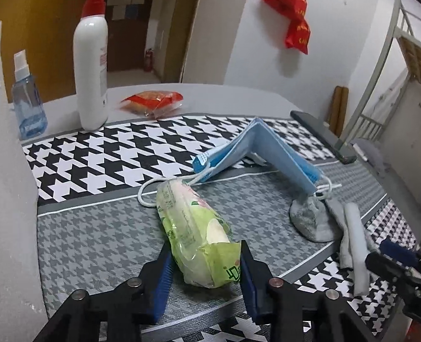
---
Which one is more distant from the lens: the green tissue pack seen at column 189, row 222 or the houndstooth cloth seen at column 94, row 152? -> The houndstooth cloth
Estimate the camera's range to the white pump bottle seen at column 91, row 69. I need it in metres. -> Approx. 0.160 m
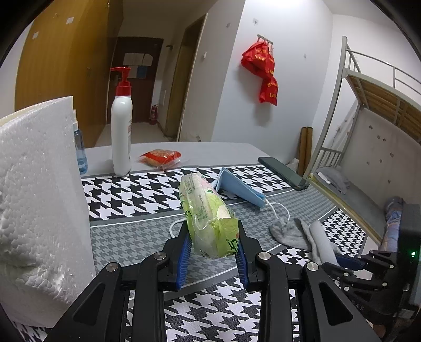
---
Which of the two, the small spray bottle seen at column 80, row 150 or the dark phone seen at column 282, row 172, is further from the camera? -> The dark phone
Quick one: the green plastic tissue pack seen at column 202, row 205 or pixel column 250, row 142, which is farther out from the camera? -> Pixel column 250, row 142
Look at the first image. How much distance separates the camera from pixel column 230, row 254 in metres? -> Approx. 0.094 m
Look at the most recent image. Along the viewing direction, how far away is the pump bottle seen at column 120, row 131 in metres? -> Approx. 0.232 m
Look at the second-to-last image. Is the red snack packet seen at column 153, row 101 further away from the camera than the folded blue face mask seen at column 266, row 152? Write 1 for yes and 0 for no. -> 1
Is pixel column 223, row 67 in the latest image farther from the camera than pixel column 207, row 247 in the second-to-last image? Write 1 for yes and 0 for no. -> 1
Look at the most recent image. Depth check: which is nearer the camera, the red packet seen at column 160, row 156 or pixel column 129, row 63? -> The red packet seen at column 160, row 156
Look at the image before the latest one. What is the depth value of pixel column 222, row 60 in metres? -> Approx. 1.200 m
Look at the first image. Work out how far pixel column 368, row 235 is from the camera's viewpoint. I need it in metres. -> Approx. 0.170 m
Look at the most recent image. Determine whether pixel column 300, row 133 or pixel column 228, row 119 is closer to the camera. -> Pixel column 228, row 119
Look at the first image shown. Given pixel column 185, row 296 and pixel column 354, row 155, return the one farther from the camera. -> Pixel column 354, row 155
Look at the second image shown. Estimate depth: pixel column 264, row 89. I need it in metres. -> Approx. 1.261 m
